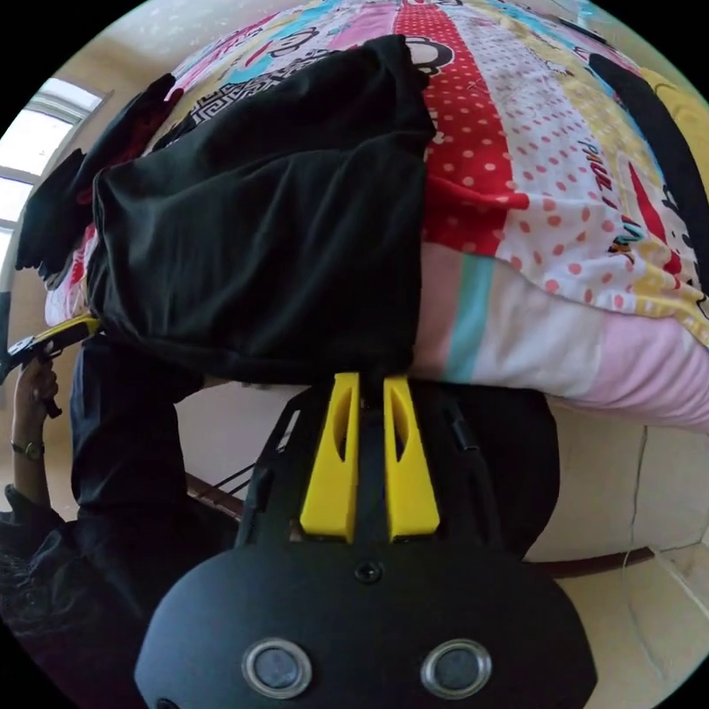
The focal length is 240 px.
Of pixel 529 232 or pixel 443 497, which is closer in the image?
pixel 443 497

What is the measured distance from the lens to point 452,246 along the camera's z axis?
4.81 inches

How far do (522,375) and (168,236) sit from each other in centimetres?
28.4

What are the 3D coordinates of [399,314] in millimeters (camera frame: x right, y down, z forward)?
(24, -21, 129)

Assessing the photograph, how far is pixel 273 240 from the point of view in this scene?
13.4 cm

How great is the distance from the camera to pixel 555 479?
127mm

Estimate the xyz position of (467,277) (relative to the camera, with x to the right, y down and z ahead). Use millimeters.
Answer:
(61, -43, 123)

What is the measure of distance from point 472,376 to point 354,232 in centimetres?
10.6

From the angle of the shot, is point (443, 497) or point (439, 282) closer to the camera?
point (443, 497)

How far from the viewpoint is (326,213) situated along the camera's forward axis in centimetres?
12.2

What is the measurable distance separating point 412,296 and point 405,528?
106 mm

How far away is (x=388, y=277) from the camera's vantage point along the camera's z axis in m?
0.124

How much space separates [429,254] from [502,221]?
47 mm

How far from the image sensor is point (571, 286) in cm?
10.4

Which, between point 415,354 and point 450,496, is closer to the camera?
point 450,496

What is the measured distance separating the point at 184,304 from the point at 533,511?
0.301 m

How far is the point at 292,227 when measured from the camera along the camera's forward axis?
0.134 meters

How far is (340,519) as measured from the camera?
55 millimetres

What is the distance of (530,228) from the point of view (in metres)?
0.108

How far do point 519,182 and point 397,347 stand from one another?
13.6cm

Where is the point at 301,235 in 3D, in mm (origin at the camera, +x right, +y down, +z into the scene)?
(-31, -69, 134)
